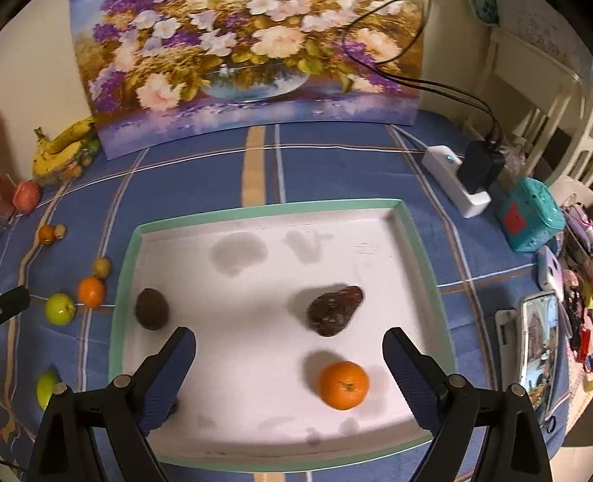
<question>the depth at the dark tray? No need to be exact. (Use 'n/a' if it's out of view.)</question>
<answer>n/a</answer>
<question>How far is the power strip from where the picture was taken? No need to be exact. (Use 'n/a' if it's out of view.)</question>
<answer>28 centimetres</answer>
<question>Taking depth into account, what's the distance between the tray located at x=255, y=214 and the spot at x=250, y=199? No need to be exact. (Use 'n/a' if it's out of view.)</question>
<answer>4 centimetres</answer>
